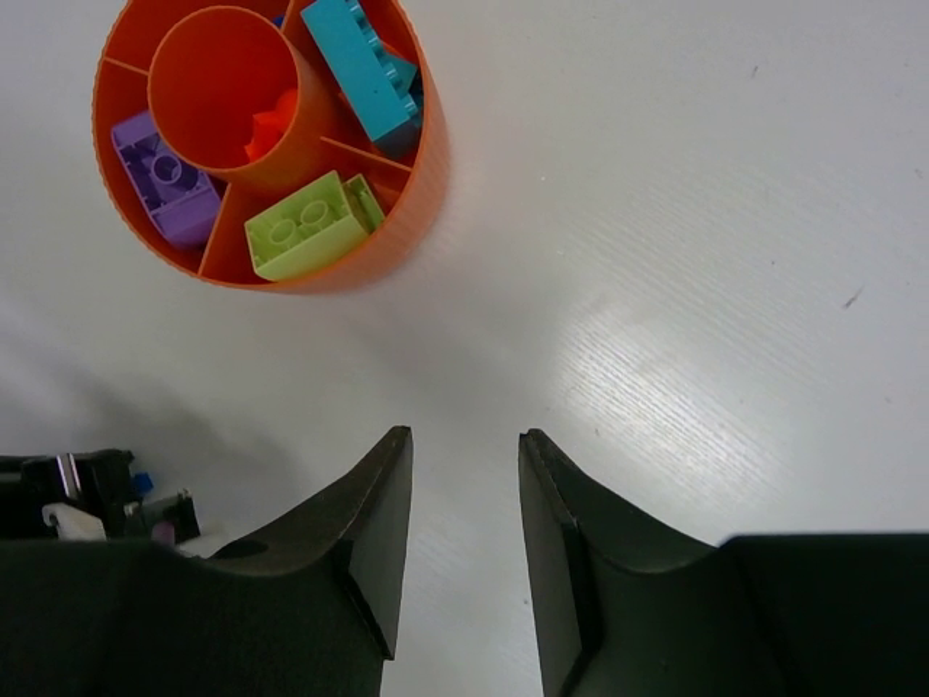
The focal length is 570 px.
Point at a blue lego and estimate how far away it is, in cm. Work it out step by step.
Position in the image: (375, 79)
Endpoints: (342, 88), (396, 57)
Size in pixels = √((396 − 342)² + (88 − 57)²) = 62 px
Physical size ≈ 2.6 cm
Distance = focal length × physical size / size in pixels = 570 × 2.6 / 62 = 23.9 cm
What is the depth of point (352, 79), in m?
0.24
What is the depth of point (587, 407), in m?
0.32
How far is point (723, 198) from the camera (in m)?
0.31
